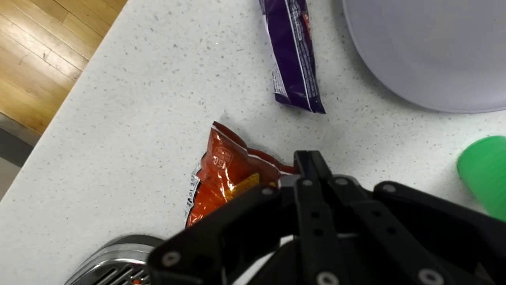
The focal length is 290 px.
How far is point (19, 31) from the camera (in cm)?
107.3
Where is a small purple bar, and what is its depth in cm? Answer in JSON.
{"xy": [285, 12], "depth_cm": 20.1}
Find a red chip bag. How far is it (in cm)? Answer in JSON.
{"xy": [236, 167], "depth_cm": 25.4}
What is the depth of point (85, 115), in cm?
28.1
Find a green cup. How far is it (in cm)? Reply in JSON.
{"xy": [482, 159], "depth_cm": 27.8}
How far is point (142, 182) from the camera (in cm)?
32.6
